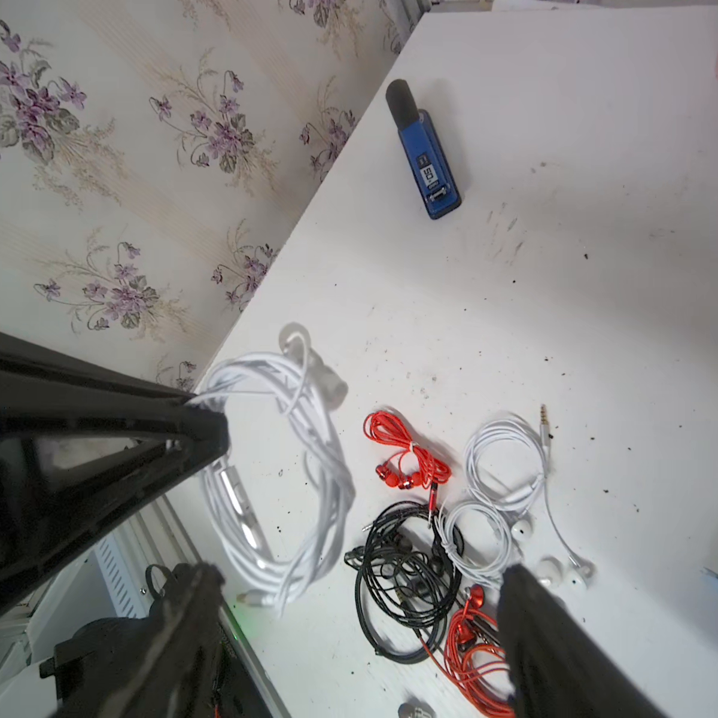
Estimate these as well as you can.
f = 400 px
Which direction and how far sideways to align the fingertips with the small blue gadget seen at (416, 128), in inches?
right by 2.6 in
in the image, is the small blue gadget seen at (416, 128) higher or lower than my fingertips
higher
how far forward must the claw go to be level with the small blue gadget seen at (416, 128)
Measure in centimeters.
42.1 cm
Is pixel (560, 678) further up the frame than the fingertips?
no
